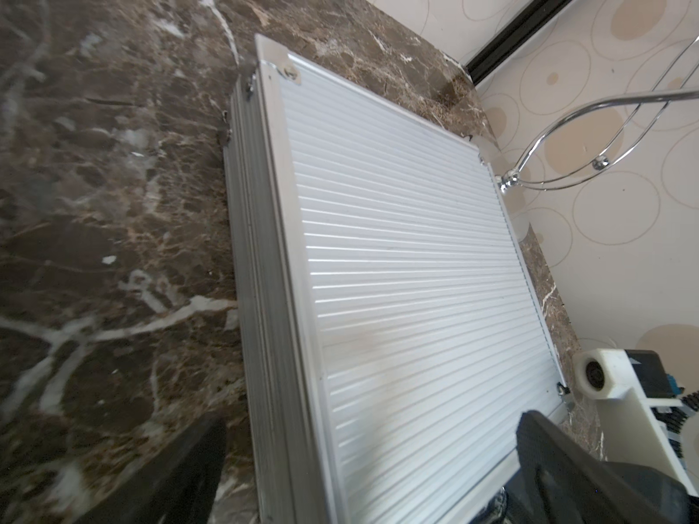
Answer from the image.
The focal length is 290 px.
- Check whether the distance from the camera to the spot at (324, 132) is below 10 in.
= Yep.
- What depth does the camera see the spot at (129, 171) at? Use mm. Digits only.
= 146
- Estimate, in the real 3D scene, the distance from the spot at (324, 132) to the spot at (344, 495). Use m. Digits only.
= 0.136
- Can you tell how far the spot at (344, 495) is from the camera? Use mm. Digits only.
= 93
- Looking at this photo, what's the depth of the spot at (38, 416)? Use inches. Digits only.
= 4.2
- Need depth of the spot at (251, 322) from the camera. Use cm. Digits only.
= 13.6
